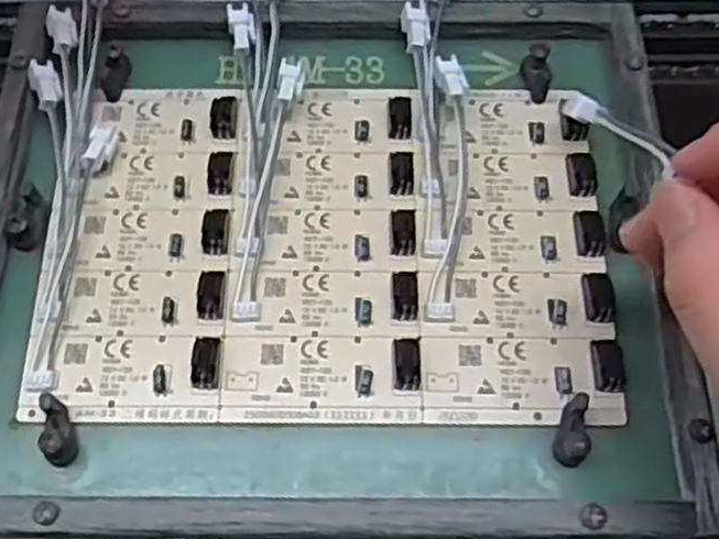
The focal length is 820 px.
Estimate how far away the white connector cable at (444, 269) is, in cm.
28.9
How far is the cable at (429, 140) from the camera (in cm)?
29.7
